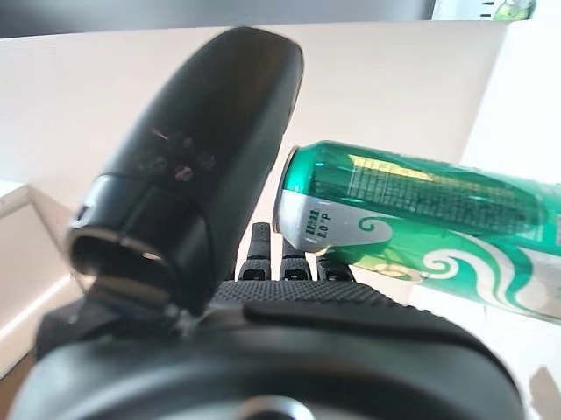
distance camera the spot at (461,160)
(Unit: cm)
29.2 centimetres or so.

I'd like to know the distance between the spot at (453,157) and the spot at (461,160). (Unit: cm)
approx 0.9 centimetres

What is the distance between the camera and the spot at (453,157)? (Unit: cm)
I'd estimate 29.4 centimetres.

